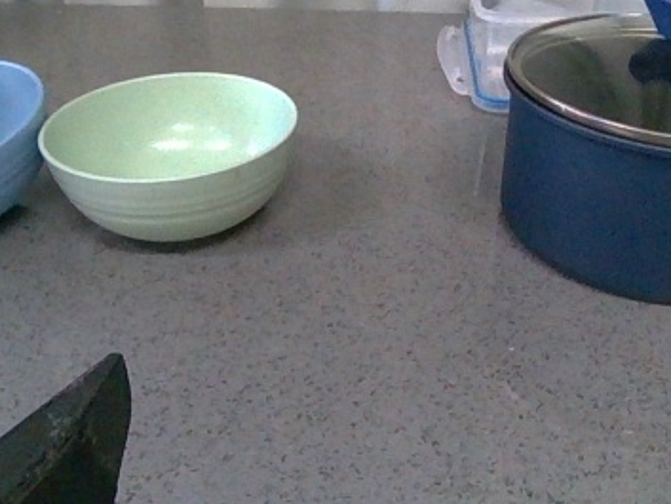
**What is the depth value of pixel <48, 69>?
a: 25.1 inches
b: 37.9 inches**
a

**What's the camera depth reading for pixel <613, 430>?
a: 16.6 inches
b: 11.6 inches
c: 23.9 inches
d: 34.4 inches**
b

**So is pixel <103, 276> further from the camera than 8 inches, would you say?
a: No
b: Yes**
b

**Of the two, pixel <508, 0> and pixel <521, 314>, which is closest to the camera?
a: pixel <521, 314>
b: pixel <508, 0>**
a

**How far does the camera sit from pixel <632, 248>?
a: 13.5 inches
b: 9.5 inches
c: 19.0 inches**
a

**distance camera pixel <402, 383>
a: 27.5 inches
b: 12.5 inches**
b

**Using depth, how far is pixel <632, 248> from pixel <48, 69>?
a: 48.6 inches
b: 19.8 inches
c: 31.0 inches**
b

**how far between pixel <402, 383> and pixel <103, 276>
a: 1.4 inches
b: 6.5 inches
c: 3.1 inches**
b

